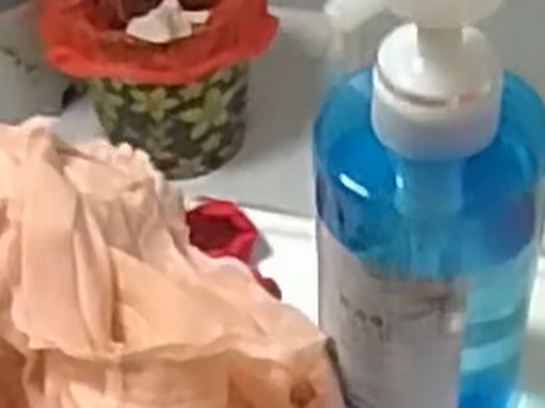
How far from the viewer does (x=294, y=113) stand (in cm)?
196.1

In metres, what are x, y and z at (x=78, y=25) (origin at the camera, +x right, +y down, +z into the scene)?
(-0.243, -0.224, 1.616)

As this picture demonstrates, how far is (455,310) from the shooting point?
0.368 m

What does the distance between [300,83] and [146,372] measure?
1.583 meters

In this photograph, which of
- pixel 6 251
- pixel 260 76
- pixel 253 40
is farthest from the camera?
pixel 260 76

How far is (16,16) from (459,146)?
4.605 feet

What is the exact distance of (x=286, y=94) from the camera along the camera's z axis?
1949 mm

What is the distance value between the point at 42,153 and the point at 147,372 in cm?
11.0

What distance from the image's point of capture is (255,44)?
1642 mm

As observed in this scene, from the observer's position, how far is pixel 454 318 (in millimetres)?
370

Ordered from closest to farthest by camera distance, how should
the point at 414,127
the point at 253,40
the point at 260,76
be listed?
the point at 414,127 → the point at 253,40 → the point at 260,76

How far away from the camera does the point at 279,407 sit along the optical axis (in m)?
0.407

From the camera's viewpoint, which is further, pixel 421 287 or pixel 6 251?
pixel 6 251

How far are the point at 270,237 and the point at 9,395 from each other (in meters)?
0.123

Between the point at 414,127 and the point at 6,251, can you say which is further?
the point at 6,251

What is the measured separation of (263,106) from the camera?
1981 mm

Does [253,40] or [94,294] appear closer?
[94,294]

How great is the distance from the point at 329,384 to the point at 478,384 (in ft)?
0.186

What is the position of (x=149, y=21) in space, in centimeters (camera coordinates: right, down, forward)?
(-16.2, -24.0, 169.7)

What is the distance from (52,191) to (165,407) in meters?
0.099

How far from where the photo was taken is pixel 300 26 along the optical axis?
1.939m

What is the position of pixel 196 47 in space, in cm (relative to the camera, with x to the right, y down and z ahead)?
(-9.5, -19.5, 160.1)

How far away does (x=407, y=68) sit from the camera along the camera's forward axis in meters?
0.343
